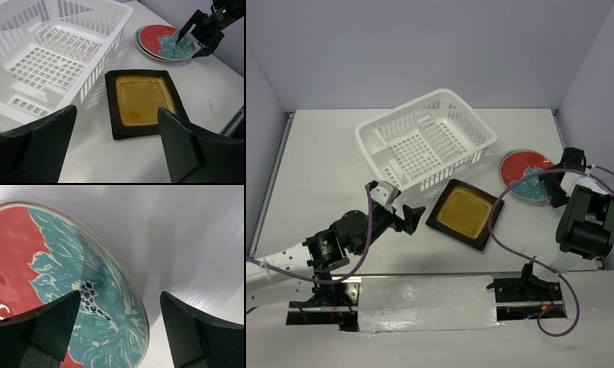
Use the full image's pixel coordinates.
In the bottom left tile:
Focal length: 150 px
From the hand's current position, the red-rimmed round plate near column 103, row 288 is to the left.
